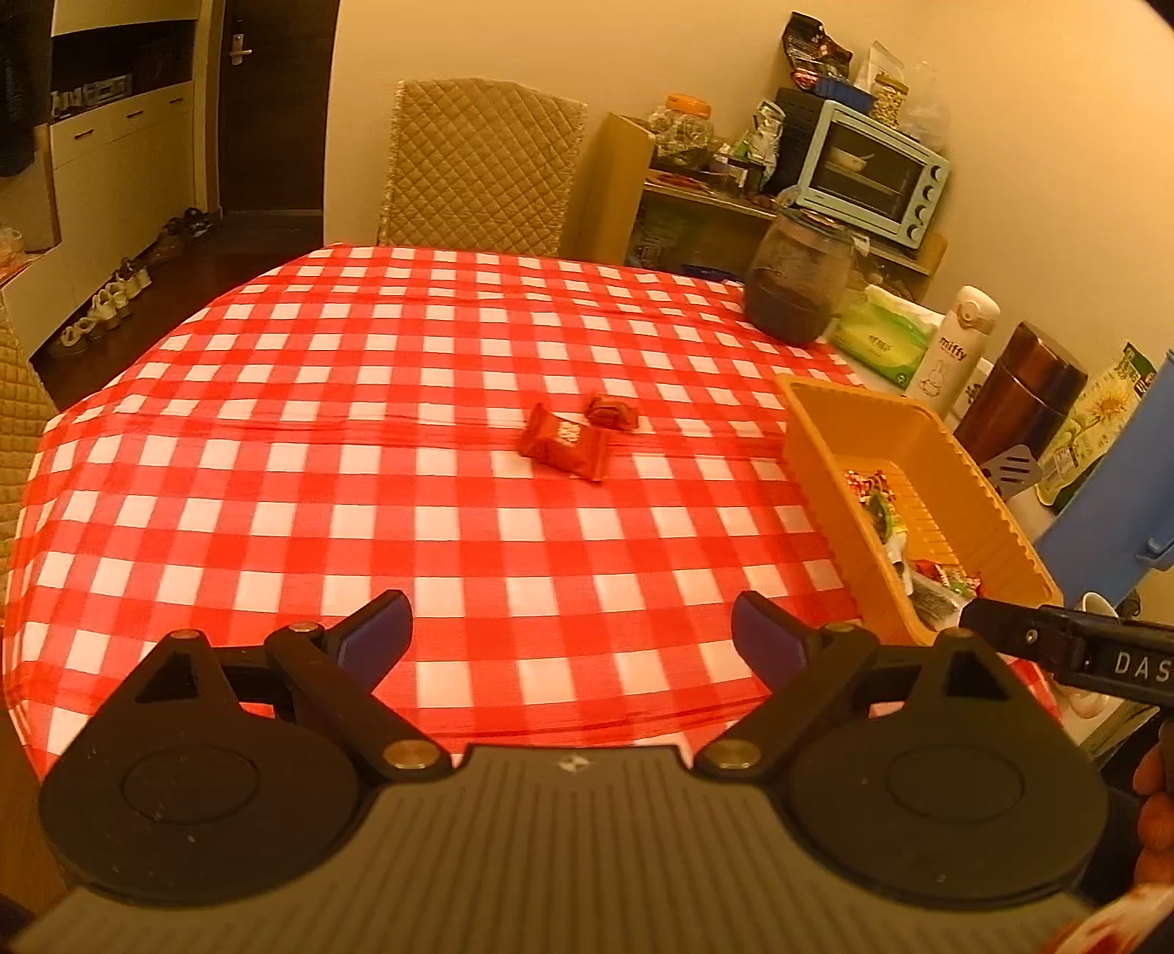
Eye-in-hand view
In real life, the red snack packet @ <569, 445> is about 0.065 meters long.
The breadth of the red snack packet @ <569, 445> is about 0.036 meters.
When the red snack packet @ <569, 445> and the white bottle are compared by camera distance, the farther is the white bottle.
